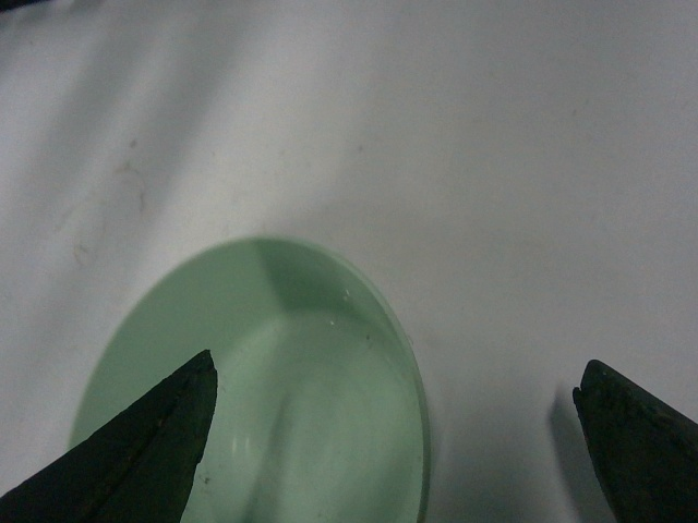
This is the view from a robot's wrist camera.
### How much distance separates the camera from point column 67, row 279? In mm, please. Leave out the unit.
250

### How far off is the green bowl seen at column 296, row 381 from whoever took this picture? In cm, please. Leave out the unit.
16.4

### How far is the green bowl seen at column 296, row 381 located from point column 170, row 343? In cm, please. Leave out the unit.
4.9

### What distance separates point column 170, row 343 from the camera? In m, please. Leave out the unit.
0.163

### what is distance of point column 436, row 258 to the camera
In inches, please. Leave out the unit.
6.3

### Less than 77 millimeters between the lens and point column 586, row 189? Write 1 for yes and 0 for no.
0

